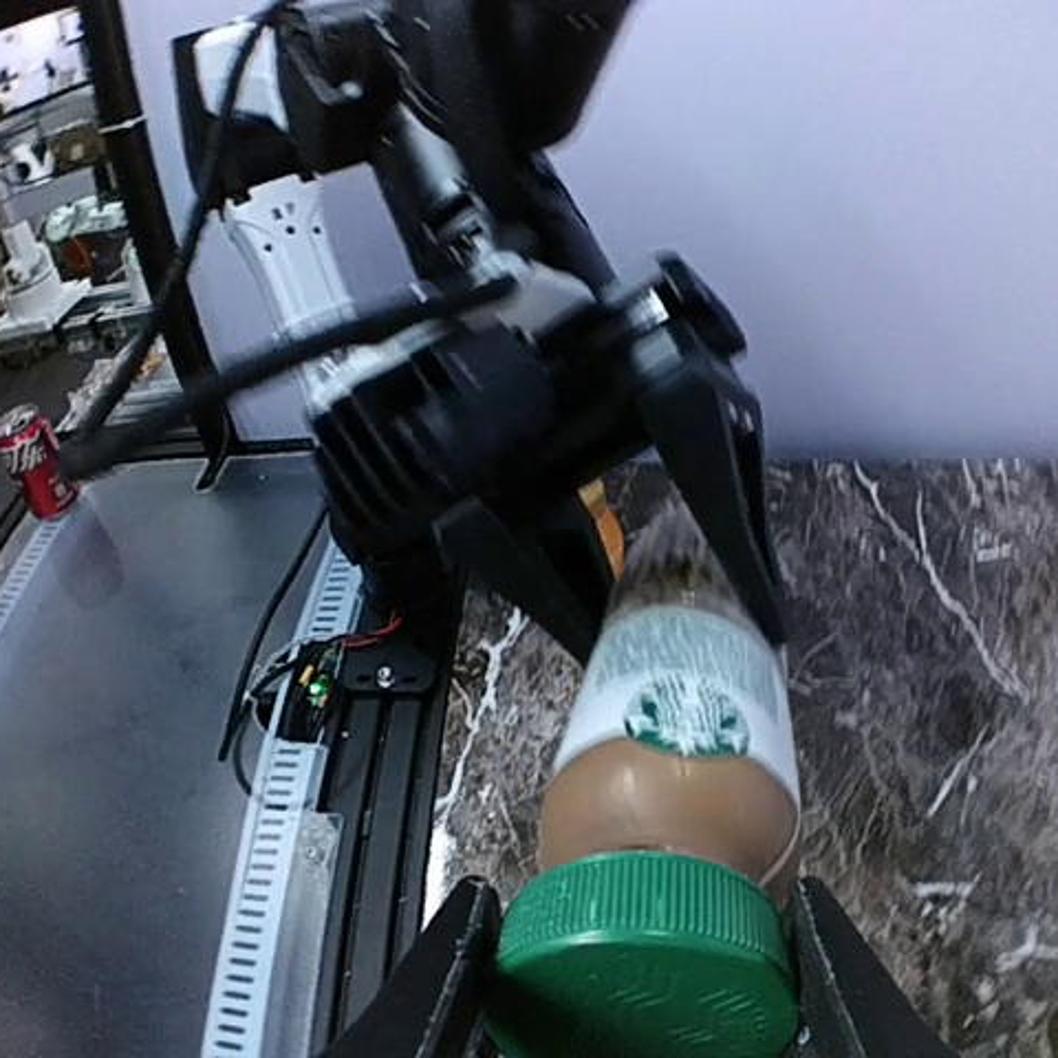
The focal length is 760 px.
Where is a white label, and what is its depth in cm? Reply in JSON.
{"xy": [682, 682], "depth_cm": 14.5}
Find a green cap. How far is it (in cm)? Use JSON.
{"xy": [638, 953], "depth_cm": 7.4}
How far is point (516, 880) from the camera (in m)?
0.414
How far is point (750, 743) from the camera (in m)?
0.134
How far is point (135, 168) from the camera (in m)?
0.488
